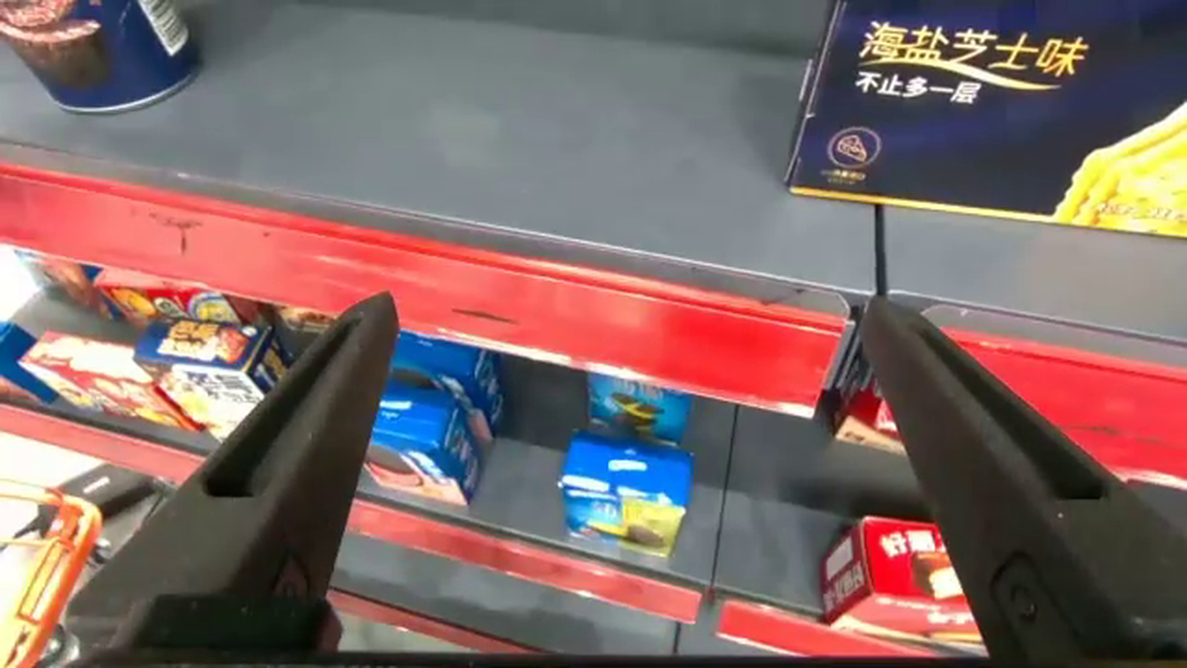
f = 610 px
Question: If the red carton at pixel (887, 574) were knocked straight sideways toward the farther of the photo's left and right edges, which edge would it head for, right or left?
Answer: left

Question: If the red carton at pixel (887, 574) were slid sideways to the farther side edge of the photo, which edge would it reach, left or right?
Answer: left

